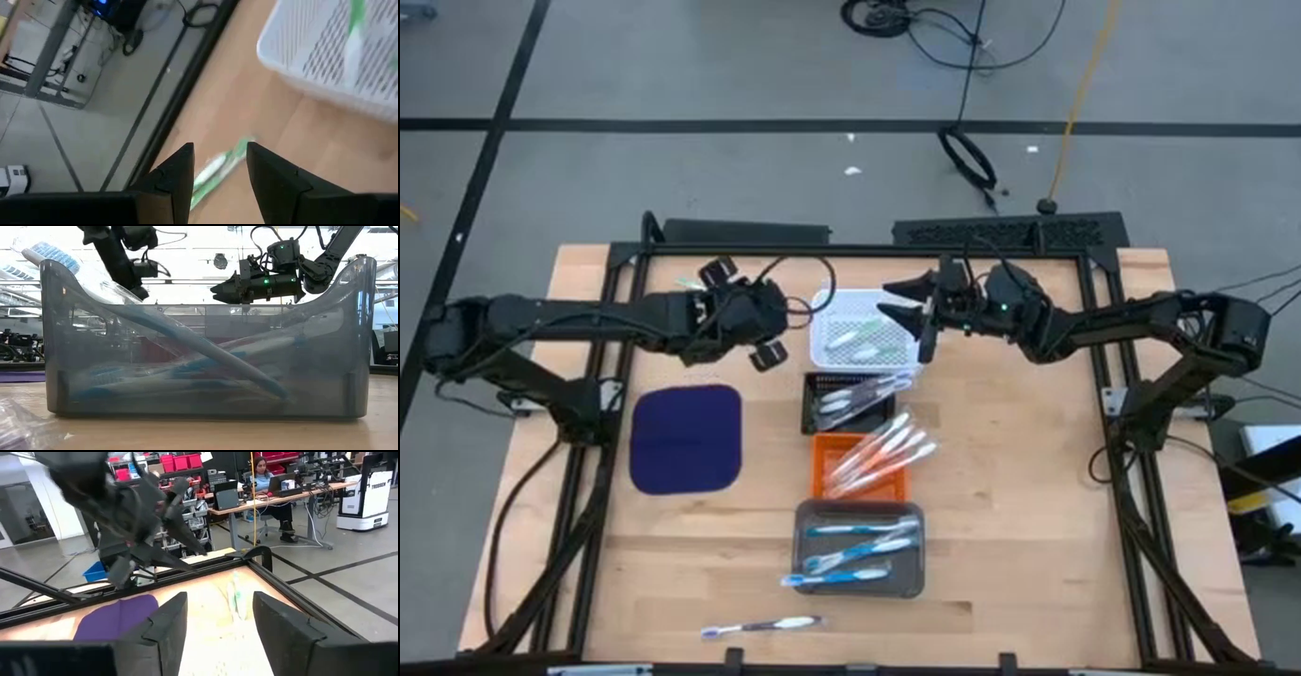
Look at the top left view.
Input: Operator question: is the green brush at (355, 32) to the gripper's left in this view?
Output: no
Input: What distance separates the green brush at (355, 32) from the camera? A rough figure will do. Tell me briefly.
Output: Maybe 18 cm.
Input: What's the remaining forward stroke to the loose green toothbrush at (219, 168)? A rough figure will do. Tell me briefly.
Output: 12 cm in the pointing direction.
